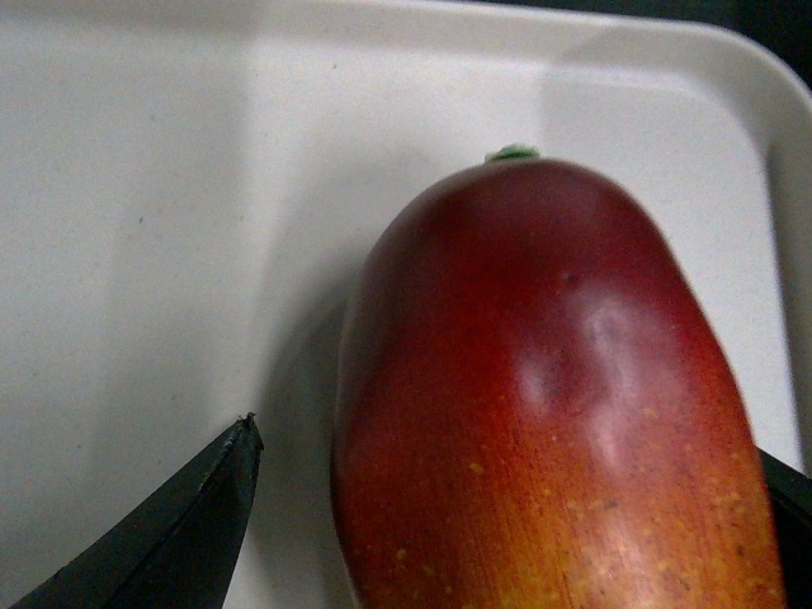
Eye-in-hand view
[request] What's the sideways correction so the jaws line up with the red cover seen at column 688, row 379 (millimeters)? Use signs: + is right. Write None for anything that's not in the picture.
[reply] None
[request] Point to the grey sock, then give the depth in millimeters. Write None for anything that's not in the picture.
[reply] None
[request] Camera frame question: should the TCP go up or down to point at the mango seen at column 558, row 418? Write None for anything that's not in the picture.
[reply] up
